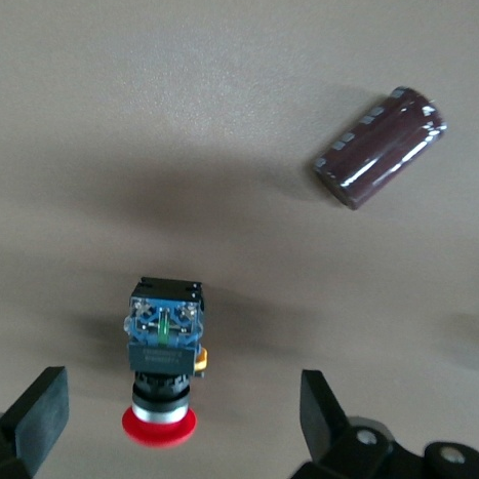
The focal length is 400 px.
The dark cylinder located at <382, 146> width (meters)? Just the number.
0.029

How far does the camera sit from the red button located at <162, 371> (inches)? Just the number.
7.5

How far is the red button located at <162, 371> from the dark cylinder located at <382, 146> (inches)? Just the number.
5.7

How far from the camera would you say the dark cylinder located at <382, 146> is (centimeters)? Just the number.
17.0

